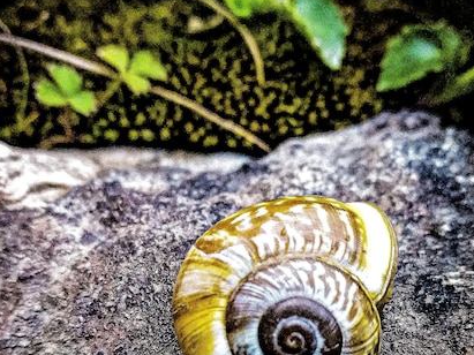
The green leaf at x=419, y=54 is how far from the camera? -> 8.7 cm.
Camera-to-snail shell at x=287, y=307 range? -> 6.6 cm.
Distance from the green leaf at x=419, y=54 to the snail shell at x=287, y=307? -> 4.1 cm.
